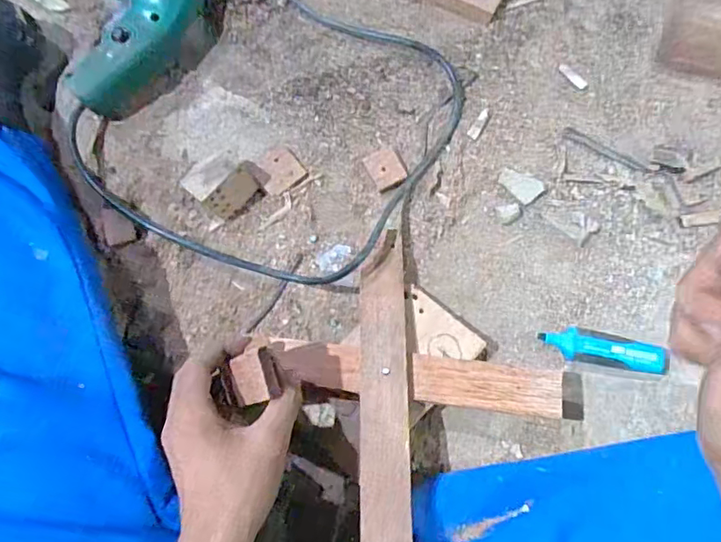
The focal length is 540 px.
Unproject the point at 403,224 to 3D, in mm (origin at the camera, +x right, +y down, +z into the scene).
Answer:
(38, -42, 489)

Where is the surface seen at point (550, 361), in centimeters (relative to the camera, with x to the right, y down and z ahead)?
(16.0, 7.6, 45.7)

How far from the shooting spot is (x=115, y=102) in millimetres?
525

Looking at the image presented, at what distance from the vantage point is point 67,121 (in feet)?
1.68

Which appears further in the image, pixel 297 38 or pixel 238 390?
pixel 297 38

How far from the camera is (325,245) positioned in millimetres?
491

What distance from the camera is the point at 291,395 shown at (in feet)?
1.24

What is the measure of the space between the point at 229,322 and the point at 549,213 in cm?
29.9

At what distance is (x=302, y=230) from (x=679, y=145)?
0.35m

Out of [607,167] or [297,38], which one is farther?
[297,38]

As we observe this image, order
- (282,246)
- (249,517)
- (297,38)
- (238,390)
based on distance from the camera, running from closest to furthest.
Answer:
(249,517) → (238,390) → (282,246) → (297,38)

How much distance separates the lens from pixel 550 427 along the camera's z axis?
0.45 m

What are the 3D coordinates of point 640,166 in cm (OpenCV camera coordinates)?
(25.5, -9.5, 49.4)

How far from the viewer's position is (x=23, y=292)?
0.40 metres

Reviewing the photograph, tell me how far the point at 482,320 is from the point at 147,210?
320 mm

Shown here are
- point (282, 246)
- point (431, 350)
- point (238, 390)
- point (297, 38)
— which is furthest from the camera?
point (297, 38)

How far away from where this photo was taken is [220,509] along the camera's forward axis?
1.084 feet

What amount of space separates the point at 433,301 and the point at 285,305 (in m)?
0.13

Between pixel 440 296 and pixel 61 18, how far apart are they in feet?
1.57

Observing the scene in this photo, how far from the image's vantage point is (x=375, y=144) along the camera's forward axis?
20.19 inches

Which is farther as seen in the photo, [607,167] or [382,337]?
[607,167]

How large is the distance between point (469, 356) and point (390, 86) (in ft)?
0.88

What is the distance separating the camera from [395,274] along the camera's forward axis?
45.6 cm
